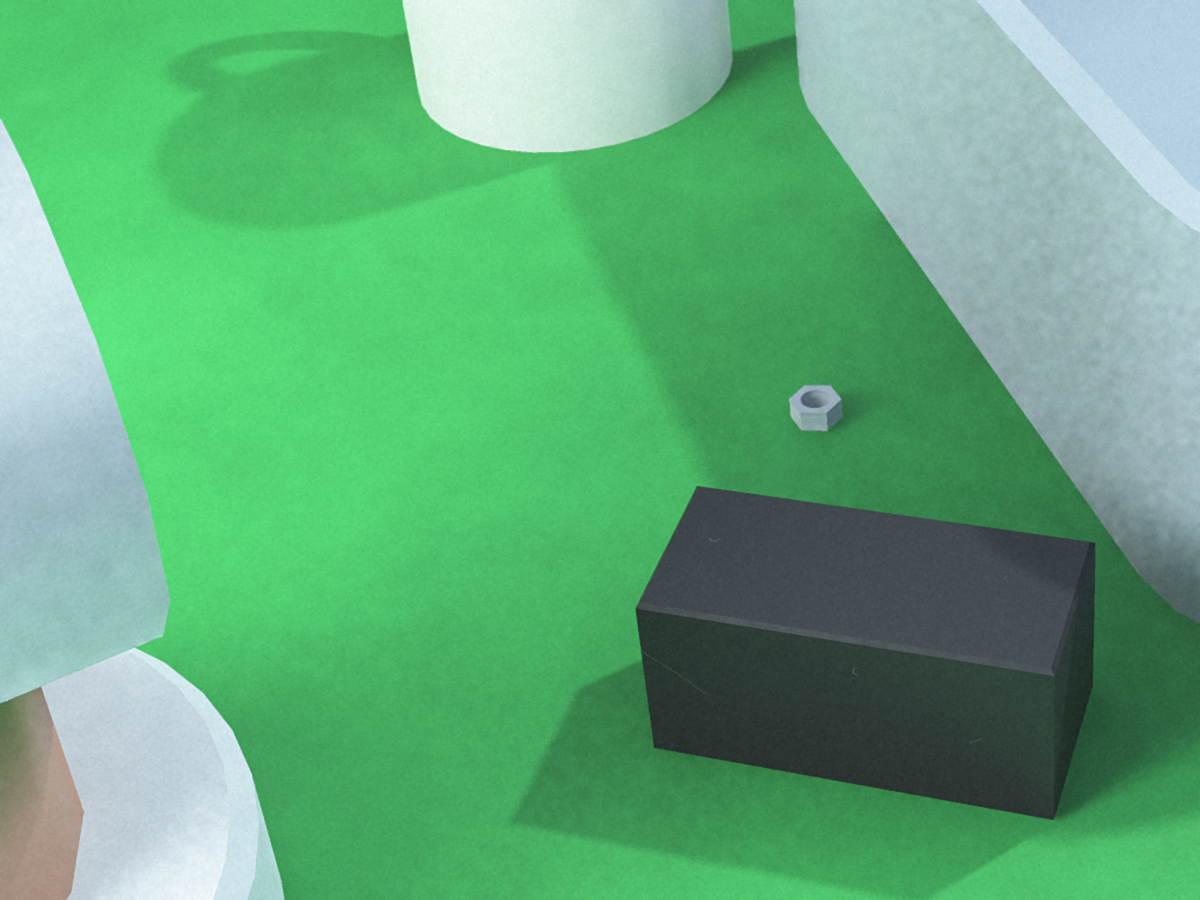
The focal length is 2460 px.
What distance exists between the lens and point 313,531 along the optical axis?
0.516m

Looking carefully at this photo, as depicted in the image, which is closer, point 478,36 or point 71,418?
point 71,418

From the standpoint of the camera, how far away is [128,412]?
55.7 cm

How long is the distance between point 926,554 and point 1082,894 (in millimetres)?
64

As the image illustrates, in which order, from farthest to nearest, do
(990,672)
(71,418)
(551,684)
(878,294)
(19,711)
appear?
(878,294) > (551,684) > (990,672) > (19,711) > (71,418)

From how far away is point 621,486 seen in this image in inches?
20.35

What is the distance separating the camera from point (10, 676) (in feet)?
1.131

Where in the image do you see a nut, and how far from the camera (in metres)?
(816, 408), 0.522 metres

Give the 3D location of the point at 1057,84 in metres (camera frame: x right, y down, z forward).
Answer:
(0.085, -0.068, 0.458)

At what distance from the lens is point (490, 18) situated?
60.6cm

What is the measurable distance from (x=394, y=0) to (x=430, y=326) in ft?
0.543

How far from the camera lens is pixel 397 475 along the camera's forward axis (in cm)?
52.8

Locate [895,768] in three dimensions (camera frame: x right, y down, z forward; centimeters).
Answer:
(5.2, 5.6, 43.5)

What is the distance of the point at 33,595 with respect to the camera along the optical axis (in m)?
0.330

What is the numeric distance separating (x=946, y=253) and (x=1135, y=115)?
88 mm

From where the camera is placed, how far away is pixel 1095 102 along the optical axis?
451mm

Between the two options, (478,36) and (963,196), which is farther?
(478,36)

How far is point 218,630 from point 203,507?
4.1cm
